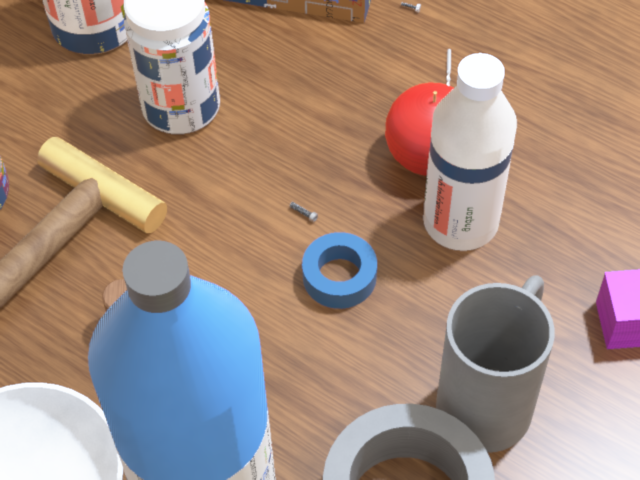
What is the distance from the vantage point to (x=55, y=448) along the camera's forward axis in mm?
865

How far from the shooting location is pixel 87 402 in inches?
33.25

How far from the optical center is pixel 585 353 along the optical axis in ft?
2.97

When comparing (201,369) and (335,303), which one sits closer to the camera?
(201,369)

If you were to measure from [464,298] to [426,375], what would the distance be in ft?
0.37

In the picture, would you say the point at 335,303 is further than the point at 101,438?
Yes

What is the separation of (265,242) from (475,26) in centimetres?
28.2

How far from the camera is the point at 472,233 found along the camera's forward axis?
3.075 ft

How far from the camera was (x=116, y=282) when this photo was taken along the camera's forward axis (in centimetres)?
89.7

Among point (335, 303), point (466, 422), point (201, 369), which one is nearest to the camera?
point (201, 369)

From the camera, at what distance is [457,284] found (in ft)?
3.08

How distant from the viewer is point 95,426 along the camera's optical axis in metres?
0.85

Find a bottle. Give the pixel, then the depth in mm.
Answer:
(469, 157), 861 mm

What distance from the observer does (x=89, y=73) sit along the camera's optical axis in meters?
1.06

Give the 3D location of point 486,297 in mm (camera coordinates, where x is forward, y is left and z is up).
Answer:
(816, -108, -37)

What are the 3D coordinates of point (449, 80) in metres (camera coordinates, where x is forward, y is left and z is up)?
(1.046, -0.107, 0.132)

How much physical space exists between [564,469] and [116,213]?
1.257 ft

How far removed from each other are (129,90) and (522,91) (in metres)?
0.33
